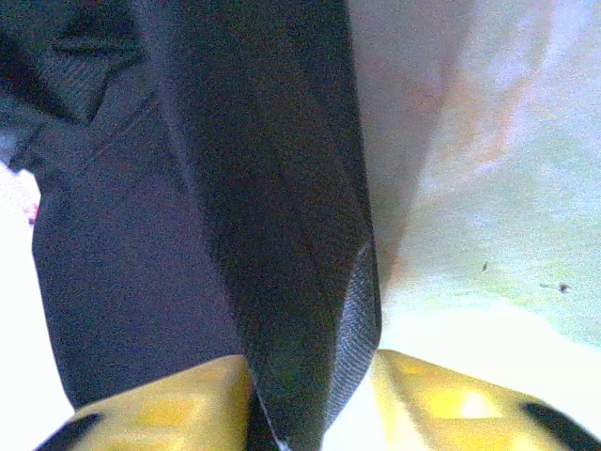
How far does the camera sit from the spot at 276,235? about 8 cm
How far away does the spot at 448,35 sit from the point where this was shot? about 8 cm
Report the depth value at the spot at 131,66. about 14 cm
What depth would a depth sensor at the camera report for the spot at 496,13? about 7 cm
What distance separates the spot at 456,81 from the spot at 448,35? about 1 cm
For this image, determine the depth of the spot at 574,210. about 7 cm
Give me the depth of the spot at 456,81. about 8 cm
